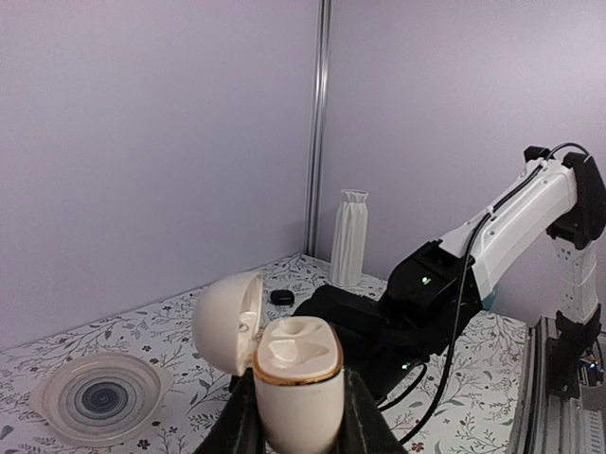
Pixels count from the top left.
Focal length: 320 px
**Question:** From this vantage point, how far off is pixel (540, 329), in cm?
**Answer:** Around 59.5 cm.

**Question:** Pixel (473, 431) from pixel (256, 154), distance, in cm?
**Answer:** 75.3 cm

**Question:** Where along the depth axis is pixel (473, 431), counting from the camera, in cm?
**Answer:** Pixel (473, 431) sits about 34.2 cm away.

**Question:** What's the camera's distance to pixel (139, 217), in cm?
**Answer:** Roughly 59.6 cm from the viewpoint.

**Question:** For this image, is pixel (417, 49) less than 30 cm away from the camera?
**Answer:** no

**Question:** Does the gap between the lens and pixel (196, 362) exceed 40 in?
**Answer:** no

